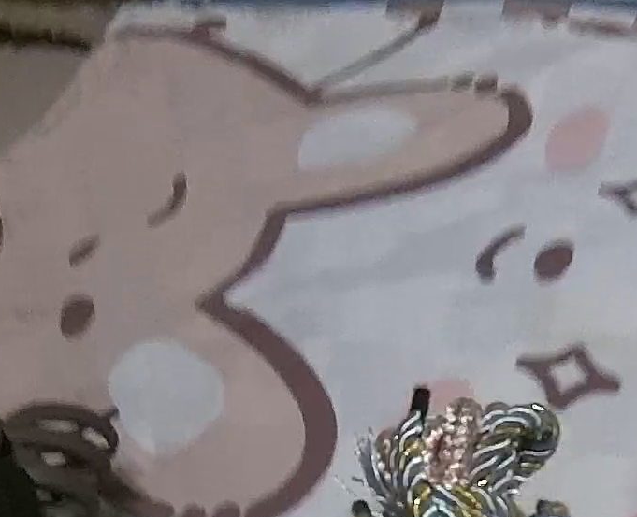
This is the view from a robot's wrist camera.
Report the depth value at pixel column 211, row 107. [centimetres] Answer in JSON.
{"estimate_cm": 45}

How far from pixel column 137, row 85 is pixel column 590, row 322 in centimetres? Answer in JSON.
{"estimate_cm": 36}

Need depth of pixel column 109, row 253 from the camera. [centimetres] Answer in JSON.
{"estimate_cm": 38}

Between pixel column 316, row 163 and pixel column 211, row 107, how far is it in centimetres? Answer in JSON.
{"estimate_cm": 11}

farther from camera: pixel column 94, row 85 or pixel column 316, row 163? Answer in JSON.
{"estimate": "pixel column 94, row 85"}

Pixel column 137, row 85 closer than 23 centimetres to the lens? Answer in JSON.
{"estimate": false}

